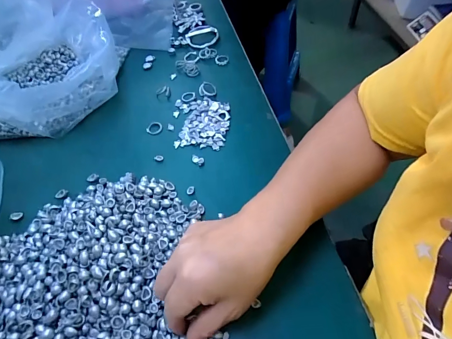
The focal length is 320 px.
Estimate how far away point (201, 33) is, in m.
0.586
